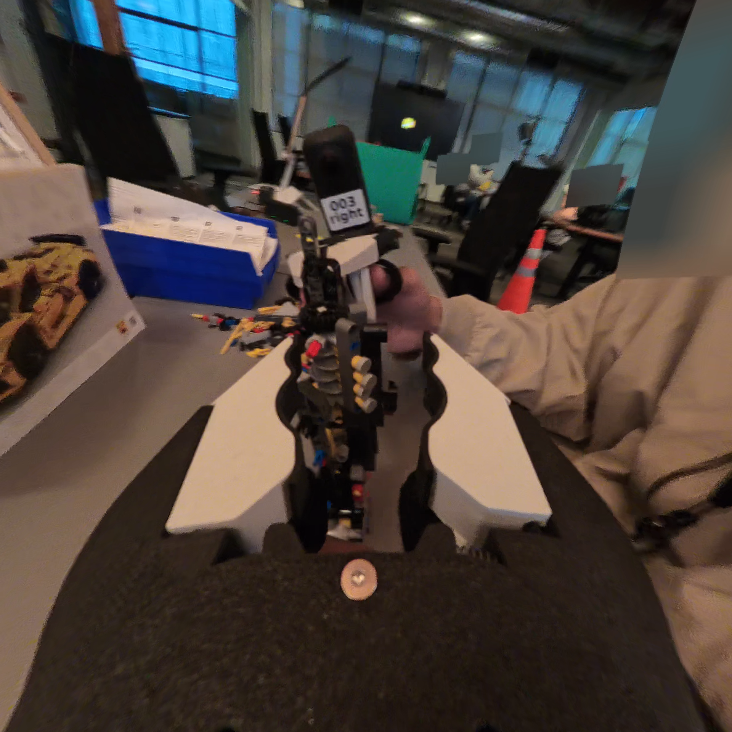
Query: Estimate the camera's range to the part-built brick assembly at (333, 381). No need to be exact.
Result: 15 cm
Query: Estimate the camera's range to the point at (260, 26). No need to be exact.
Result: 495 cm
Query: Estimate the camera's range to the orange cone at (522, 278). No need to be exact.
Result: 201 cm
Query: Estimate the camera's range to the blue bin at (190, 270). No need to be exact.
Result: 47 cm
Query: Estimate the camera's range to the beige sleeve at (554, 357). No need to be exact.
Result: 40 cm
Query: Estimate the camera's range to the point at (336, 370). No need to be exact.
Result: 14 cm
